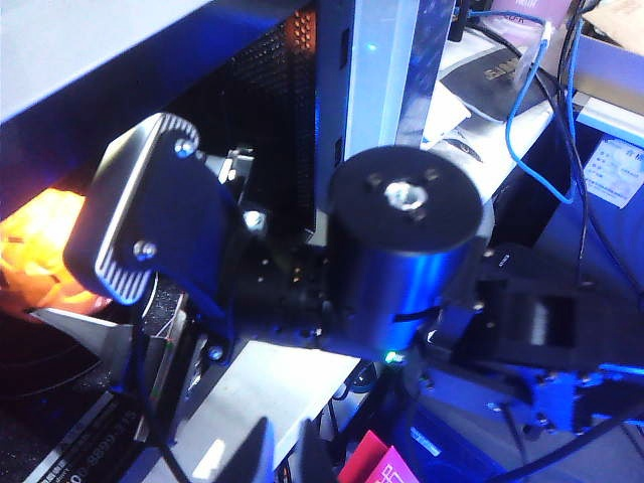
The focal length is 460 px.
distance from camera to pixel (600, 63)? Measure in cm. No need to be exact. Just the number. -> 55
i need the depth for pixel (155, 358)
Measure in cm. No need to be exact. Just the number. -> 21
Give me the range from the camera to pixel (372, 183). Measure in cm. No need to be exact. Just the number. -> 18
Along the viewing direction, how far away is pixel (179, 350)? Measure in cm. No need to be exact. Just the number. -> 22
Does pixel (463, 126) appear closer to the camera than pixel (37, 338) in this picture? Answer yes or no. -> no
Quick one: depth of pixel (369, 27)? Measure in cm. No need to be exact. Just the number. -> 25
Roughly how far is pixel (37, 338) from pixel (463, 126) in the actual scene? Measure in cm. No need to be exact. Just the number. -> 46
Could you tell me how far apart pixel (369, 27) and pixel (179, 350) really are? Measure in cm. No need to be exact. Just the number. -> 19
